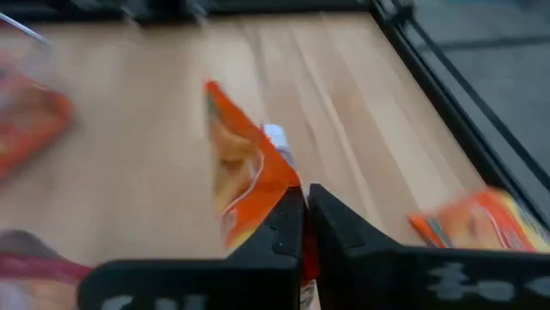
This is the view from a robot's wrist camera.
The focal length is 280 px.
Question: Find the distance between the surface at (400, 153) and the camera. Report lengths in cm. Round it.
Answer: Estimated at 34 centimetres.

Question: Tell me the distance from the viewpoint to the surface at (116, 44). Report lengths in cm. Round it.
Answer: It's roughly 42 centimetres from the lens.

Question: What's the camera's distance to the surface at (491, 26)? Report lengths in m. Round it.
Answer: It's 2.16 metres away.

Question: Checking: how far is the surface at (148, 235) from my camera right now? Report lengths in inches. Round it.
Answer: 10 inches or so.

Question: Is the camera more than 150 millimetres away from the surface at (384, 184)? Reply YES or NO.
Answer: YES

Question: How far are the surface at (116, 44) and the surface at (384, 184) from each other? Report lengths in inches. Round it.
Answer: Approximately 17 inches.

